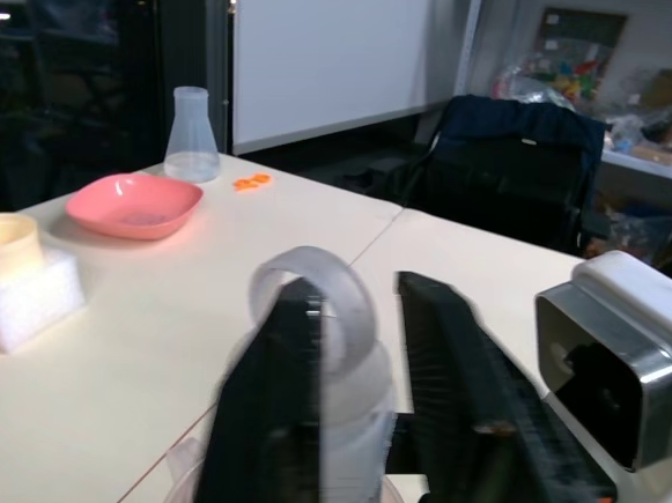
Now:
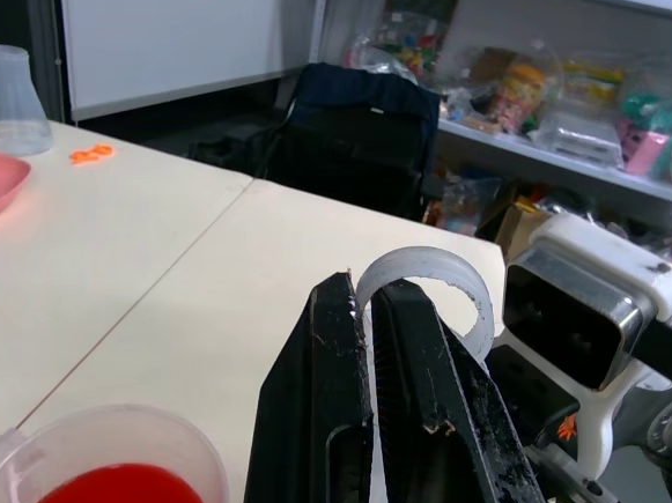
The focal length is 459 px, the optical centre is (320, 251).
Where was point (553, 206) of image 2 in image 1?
out of view
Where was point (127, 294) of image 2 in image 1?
hidden
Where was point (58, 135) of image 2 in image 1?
[225, 165]
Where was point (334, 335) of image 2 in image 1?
on the gripper
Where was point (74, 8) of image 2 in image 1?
[242, 55]
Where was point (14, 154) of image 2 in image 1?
[189, 181]
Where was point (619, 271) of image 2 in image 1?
moved
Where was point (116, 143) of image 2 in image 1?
[273, 173]
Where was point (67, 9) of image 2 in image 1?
[237, 56]
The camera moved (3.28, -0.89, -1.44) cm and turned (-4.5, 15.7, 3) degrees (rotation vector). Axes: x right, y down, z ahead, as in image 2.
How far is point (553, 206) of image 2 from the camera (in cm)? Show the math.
Match in image 1: out of view, so can't triangulate
Depth by eye ≈ 164.7 cm
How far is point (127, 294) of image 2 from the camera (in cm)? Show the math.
Match in image 1: hidden, so can't triangulate
Depth by eye ≈ 44.1 cm
